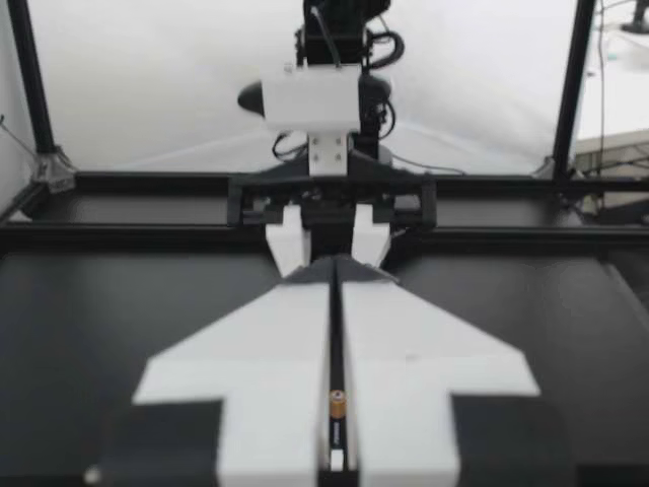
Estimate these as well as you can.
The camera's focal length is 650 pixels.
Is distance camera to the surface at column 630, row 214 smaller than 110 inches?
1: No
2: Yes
2

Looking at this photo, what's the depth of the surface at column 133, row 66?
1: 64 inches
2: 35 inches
2

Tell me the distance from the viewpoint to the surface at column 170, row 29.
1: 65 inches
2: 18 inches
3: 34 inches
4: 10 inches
3

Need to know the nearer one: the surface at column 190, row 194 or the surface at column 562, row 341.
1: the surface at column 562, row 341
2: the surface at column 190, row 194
1

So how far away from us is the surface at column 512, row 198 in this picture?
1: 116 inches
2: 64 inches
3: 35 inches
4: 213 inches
3

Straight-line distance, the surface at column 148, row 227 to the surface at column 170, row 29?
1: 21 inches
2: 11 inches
2

